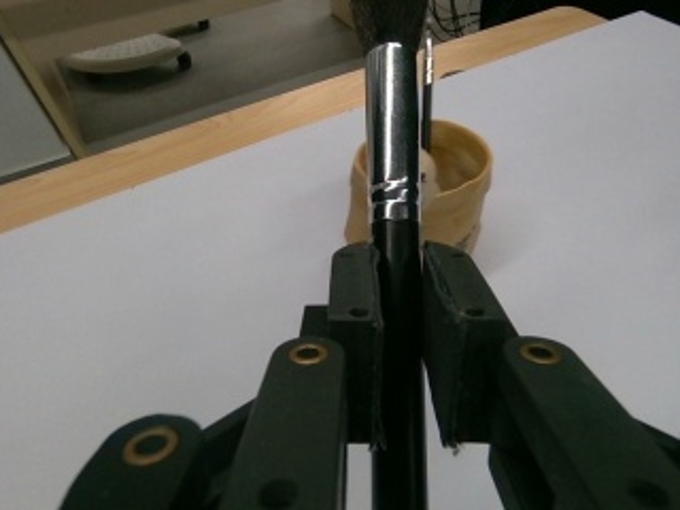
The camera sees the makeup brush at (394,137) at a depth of 9.3 centimetres.
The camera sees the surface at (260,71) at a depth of 173.7 centimetres.
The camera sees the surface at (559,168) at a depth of 35.7 centimetres.
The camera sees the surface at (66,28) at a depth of 117.6 centimetres.
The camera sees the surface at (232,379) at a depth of 25.7 centimetres.
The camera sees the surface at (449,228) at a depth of 24.8 centimetres.
